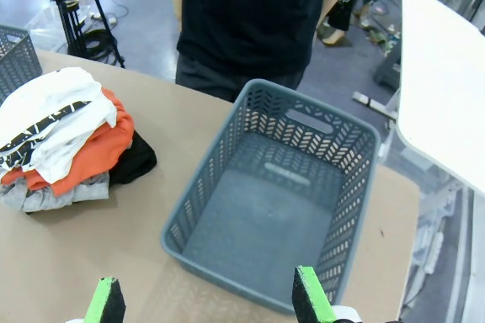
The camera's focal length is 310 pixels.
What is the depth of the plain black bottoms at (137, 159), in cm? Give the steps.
Real size ~ 8.2 cm
Endpoints: (122, 184), (148, 143)
Apparent size = sqrt((148 - 122)**2 + (184 - 143)**2) = 49 px
Distance = focal length * real size / apparent size = 310 * 8.2 / 49 = 51.9 cm
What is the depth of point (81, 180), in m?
0.410
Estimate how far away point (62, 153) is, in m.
0.372
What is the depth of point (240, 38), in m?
0.622
